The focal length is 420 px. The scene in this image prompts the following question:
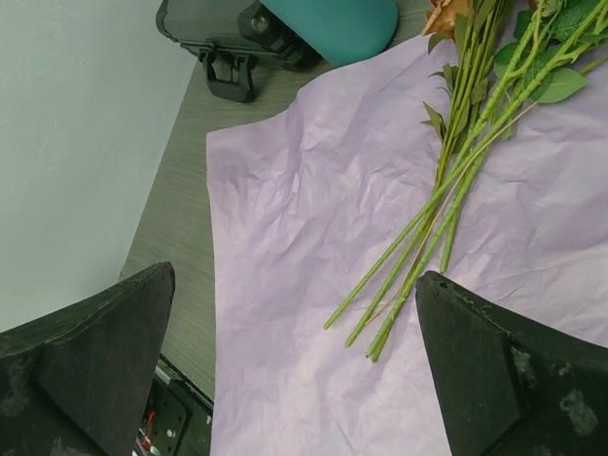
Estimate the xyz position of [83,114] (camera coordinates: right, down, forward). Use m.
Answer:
(-0.396, -0.204, 0.746)

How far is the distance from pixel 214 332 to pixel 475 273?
1.128ft

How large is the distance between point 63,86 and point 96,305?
763 mm

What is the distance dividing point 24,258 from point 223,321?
441mm

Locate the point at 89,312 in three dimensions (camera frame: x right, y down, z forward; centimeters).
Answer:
(-5.0, 2.0, 9.6)

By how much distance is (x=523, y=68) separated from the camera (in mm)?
323

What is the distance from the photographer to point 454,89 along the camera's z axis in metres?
0.36

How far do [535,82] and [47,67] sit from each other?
732mm

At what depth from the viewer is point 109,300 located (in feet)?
0.34

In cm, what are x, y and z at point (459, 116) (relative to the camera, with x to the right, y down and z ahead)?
(13.3, -9.6, 35.9)

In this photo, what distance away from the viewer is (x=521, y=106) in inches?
13.44

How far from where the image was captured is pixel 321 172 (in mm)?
468

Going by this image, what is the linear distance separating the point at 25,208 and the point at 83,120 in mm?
183

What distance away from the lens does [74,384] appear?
0.08 metres

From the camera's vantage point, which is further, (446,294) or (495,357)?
(446,294)

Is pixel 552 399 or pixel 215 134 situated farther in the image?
pixel 215 134

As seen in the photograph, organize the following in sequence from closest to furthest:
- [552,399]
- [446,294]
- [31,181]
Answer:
[552,399], [446,294], [31,181]

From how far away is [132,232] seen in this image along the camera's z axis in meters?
0.85

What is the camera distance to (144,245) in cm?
73.9

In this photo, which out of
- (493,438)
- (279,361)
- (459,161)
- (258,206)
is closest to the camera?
(493,438)

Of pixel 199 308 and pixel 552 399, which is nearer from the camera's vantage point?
pixel 552 399

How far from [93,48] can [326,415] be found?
0.72 m

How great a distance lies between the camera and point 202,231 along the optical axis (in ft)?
2.04
